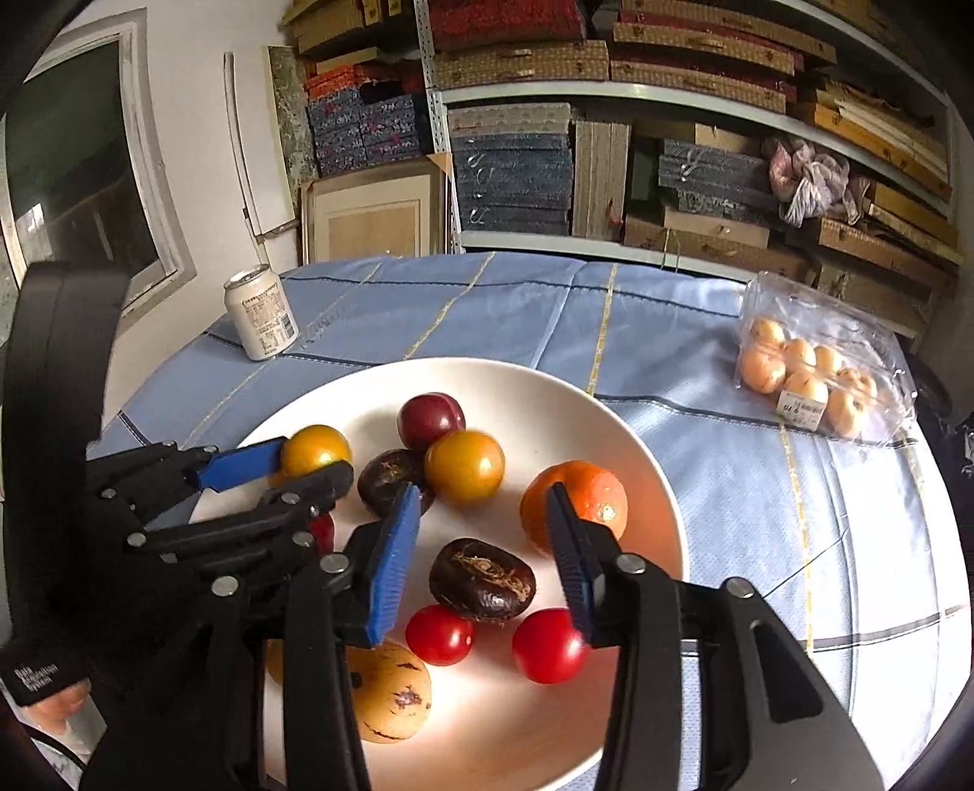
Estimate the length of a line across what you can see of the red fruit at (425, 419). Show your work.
Real span ≈ 3.7 cm
Edge pixels: (399, 435), (457, 402)
Span in the image = √((457 - 399)² + (435 - 402)²) = 67 px
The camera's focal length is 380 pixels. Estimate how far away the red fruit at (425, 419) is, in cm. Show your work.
Depth = focal length · real span / span in the image = 380 · 3.7 / 67 = 21.0 cm
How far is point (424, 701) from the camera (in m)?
0.10
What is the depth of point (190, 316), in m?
0.99
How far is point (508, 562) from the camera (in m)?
0.14
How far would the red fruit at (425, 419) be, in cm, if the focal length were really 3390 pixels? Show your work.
Depth = focal length · real span / span in the image = 3390 · 3.7 / 67 = 187.2 cm
